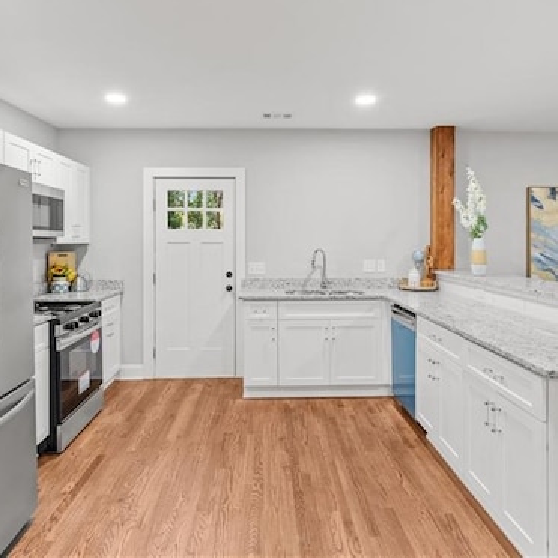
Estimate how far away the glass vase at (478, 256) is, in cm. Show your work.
Endpoints: (478, 237), (478, 275)
Actual size: about 33.2 cm
Size in the image = 275 - 237 = 38 px
Focal length: about 470 px
Depth = focal length * actual size / size in the image = 470 * 33.2 / 38 = 410.6 cm
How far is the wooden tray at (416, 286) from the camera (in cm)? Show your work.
Endpoints: (397, 285), (438, 285)
Actual size: about 38.4 cm
Size in the image = 438 - 397 = 41 px
Depth = focal length * actual size / size in the image = 470 * 38.4 / 41 = 440.2 cm
